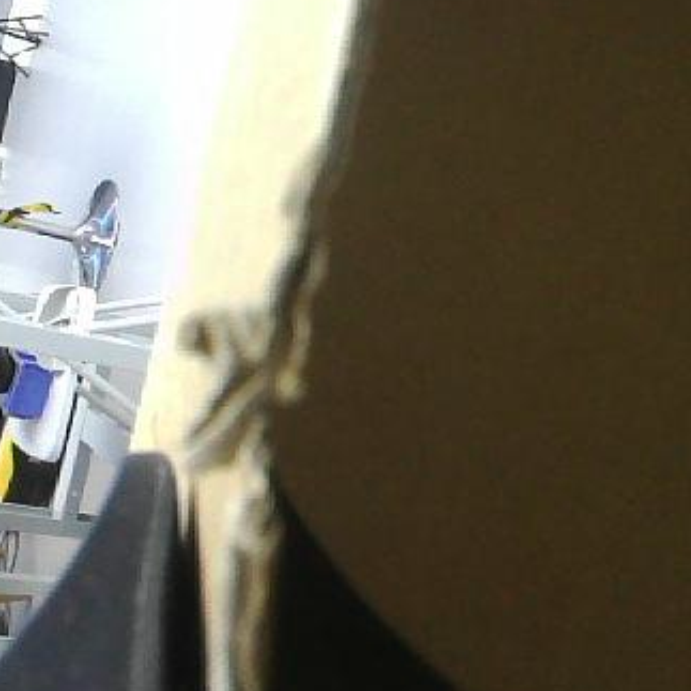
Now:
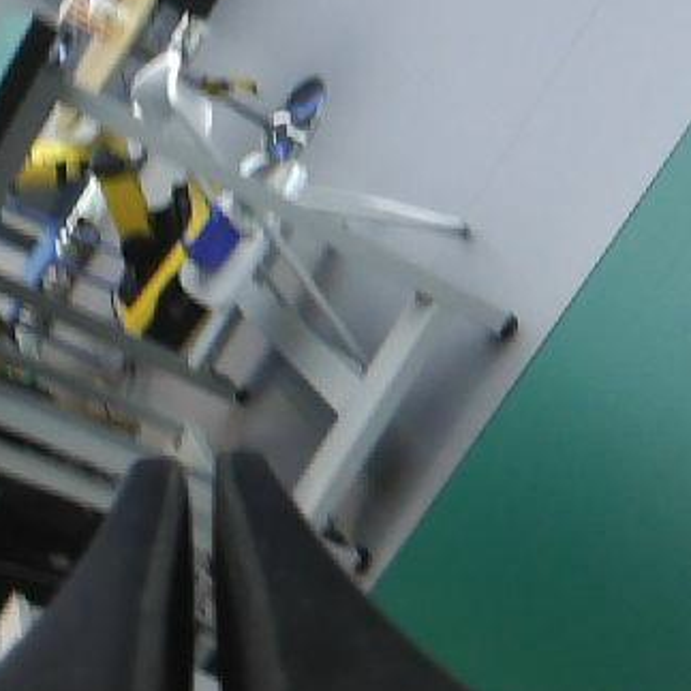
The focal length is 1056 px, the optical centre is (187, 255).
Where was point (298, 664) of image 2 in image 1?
on the gripper
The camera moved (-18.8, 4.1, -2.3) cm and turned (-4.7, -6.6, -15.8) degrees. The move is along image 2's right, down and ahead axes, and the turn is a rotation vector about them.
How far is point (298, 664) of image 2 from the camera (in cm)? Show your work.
Same point in image 1: it moves with the camera, so can't triangulate
Depth by eye ≈ 7.6 cm
